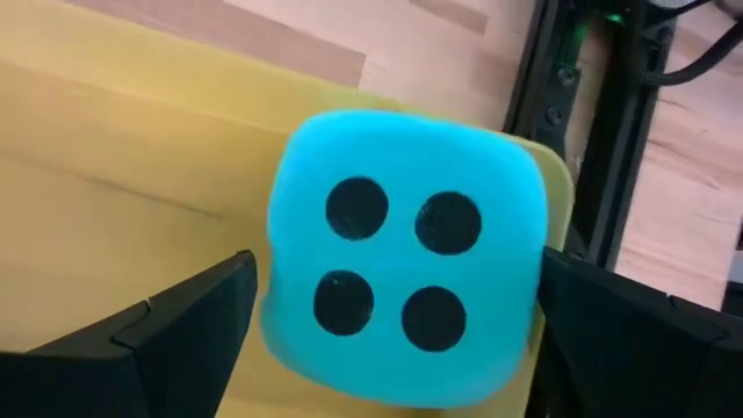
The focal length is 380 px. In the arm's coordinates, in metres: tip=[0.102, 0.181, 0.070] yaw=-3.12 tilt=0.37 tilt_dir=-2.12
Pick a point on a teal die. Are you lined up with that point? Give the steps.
Teal die: at (404, 258)
Spot straight below the gripper: (407, 270)
Offset right in the picture ≈ -0.002 m
Offset up in the picture ≈ 0.004 m
Picture right, in the arm's axes = (cos(yaw), sin(yaw)) = (cos(-3.12), sin(-3.12)) = (-1.000, -0.022)
Picture up, in the arm's axes = (-sin(yaw), cos(yaw)) = (0.022, -1.000)
Move = offset right * picture right + offset up * picture up = -0.002 * (-1.000, -0.022) + 0.004 * (0.022, -1.000) = (0.002, -0.004) m
New position = tip + move = (0.102, 0.181) + (0.002, -0.004) = (0.104, 0.177) m
Length of the move = sqrt(0.002^2 + (-0.004)^2) = 0.004 m
Lined up (within 0.02 m)? 0.004 < 0.02, so yes
